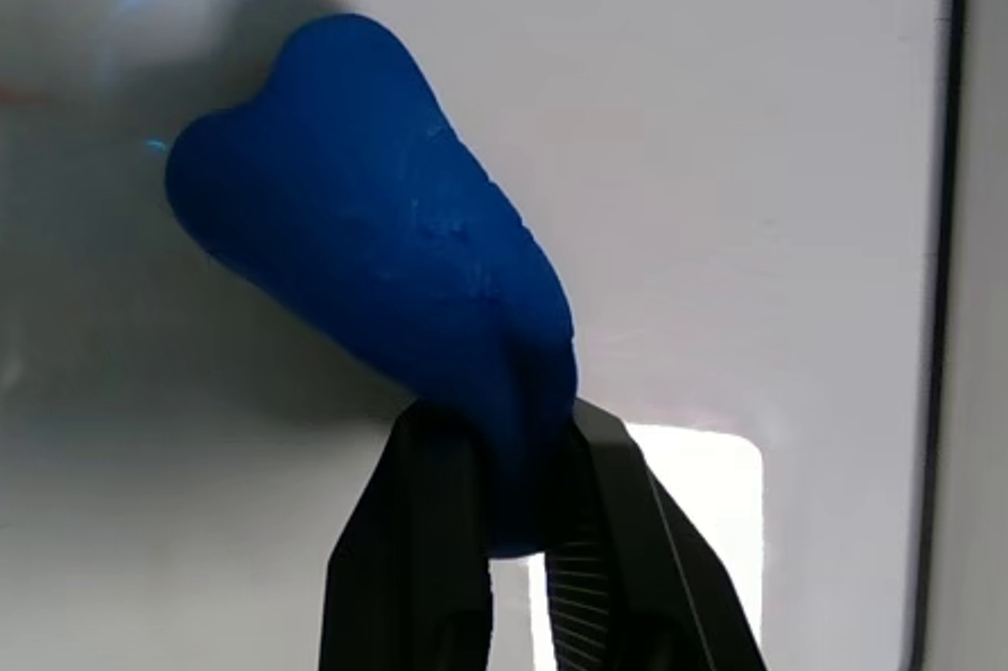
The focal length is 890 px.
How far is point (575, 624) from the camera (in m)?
0.107
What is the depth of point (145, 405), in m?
0.151
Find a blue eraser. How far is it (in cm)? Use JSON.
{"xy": [376, 260], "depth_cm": 11.5}
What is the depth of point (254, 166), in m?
0.114
